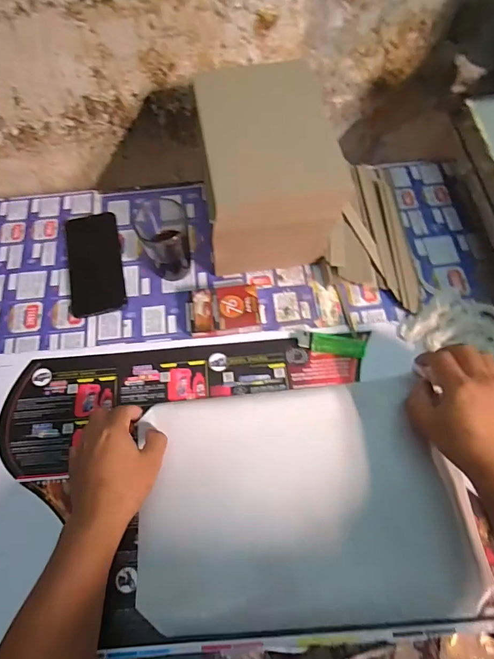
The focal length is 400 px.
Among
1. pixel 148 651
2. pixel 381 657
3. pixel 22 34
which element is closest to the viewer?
pixel 148 651

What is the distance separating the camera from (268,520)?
437 millimetres

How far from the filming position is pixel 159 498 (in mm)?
424

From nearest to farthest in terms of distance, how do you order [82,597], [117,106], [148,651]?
1. [82,597]
2. [148,651]
3. [117,106]

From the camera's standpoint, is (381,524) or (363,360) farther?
(363,360)

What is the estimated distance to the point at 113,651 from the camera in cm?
37.6

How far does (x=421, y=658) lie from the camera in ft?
1.375

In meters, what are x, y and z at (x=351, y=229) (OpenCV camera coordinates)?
(0.141, -0.135, 0.564)

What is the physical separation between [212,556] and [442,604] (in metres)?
0.228

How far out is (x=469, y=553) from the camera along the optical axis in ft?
1.353

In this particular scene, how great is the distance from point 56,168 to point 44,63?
17.5 cm

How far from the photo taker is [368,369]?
498 mm

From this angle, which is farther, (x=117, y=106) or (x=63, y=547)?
(x=117, y=106)

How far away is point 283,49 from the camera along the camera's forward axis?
1.915 feet

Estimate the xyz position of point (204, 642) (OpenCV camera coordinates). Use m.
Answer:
(-0.042, 0.307, 0.385)

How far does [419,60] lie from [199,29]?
328 millimetres

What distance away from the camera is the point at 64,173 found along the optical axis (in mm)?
703

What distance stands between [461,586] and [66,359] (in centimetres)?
50.3

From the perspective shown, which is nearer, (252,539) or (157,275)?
(252,539)

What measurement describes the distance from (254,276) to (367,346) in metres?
0.174

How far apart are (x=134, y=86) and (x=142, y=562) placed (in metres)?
0.620

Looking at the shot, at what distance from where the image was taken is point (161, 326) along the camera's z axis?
53.1cm

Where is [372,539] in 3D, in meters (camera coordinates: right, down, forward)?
(0.132, 0.222, 0.425)
